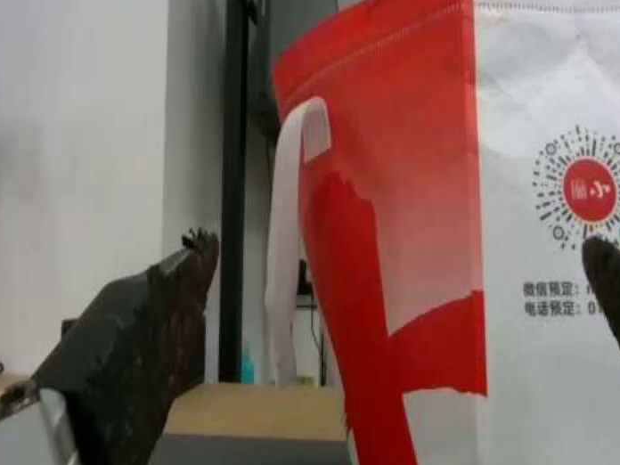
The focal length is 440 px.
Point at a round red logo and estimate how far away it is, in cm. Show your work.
Position in the image: (588, 180)
Opposite edges: (563, 190), (615, 190)
Apparent span = 615 - 563 = 52 px
Real span: about 2.2 cm
Distance = focal length * real span / apparent span = 440 * 2.2 / 52 = 18.6 cm
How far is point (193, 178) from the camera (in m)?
0.98
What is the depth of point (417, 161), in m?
0.21
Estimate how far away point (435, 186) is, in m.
0.20
